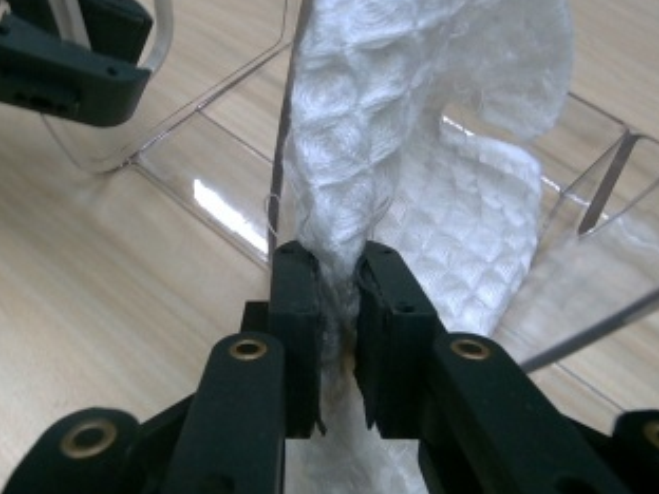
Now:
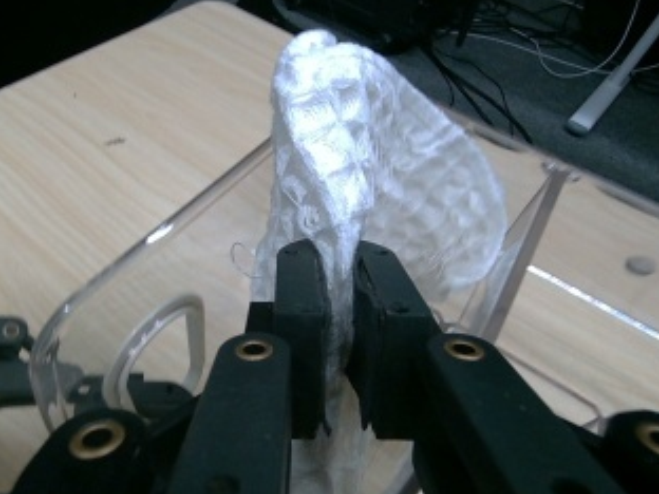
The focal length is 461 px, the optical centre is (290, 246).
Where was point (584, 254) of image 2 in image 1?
[626, 39]
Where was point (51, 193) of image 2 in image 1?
out of view
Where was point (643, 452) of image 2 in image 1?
on the gripper
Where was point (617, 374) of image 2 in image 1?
[648, 146]
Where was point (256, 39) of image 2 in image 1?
out of view
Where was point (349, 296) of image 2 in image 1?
moved
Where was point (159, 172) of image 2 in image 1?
out of view
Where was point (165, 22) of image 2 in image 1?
out of view
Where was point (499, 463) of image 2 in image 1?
on the gripper
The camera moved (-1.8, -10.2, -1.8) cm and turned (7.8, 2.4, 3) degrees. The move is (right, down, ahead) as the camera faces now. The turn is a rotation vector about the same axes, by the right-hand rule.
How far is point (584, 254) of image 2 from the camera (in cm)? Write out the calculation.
In image 1: (626, 39)
Lens distortion: small
Corrected for the turn = (626, 39) rotated by (-7.8, -2.4, -3) degrees = (573, 100)
Disparity in y = 100 - 254 = -154 px
Pixels from centre = 100 - 246 = -146 px
Depth = (focal length × move down - pixels from centre × move ahead) / disparity = (461 × (-10.2) - (-146) × (-1.8)) / (-154) = (-4702.2 - 262.8) / (-154) = -4965 / (-154) = 32.2 cm
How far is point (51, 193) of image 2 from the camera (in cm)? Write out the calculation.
In image 1: out of view, so can't triangulate
Depth ≈ 30.5 cm
